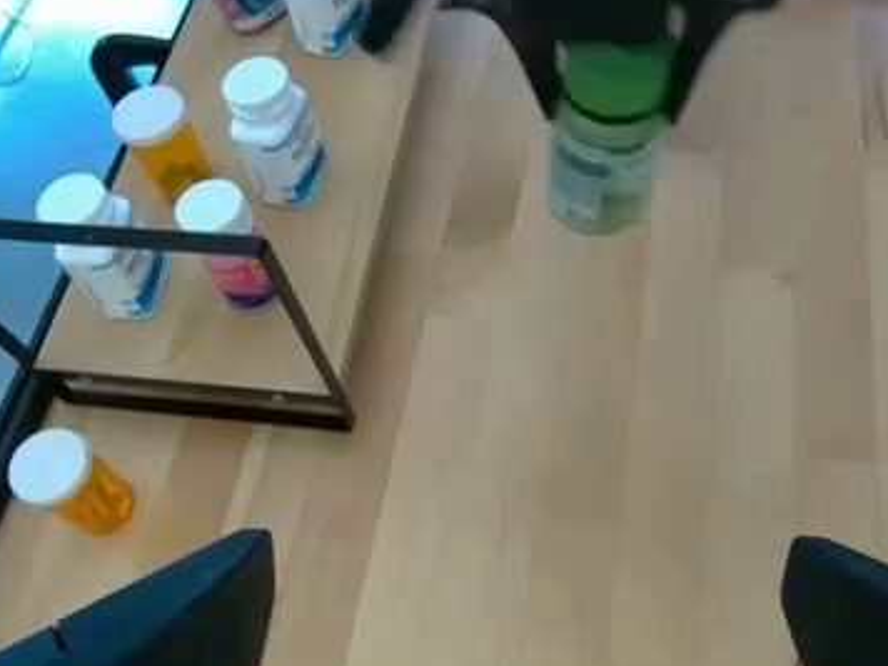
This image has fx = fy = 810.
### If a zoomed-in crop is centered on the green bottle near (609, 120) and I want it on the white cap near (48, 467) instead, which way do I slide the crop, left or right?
left

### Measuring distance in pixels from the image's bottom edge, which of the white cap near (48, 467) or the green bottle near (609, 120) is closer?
the white cap

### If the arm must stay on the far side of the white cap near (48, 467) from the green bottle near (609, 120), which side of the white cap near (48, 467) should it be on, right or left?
left

